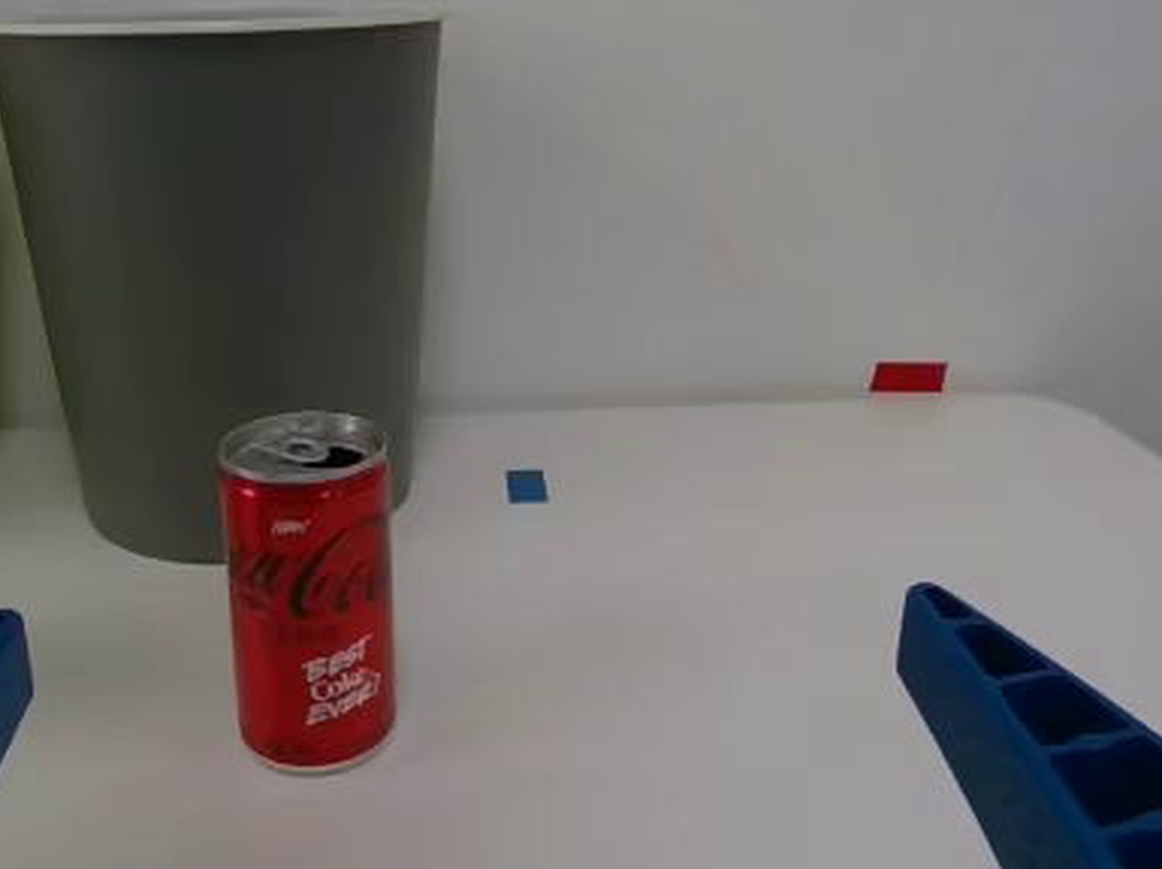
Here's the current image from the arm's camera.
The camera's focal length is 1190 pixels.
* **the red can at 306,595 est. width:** 5 centimetres.
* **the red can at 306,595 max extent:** 11 centimetres.
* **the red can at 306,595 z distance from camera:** 36 centimetres.
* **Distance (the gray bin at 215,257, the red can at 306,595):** 16 centimetres.
